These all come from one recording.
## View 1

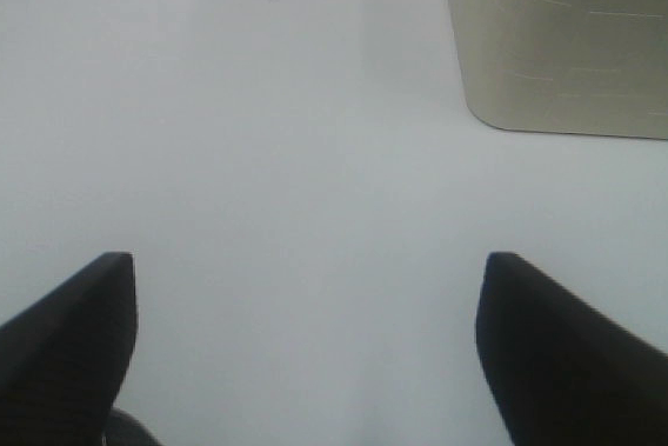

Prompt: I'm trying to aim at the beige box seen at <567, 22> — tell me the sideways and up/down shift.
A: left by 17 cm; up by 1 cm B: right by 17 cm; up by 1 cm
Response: B

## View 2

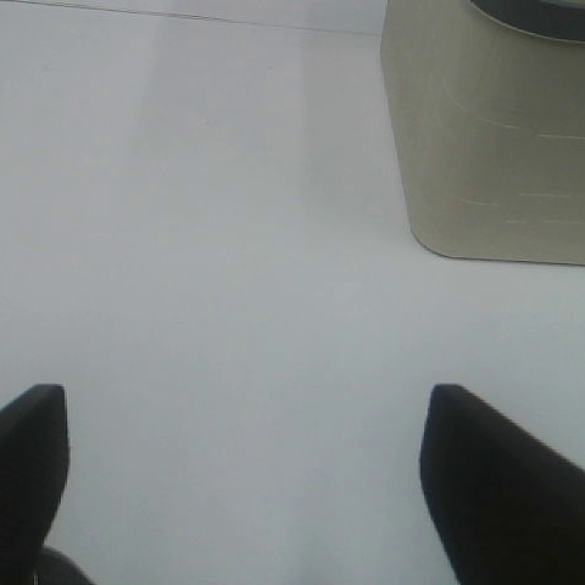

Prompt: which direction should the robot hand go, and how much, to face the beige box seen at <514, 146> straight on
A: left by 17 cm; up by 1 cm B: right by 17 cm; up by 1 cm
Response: B

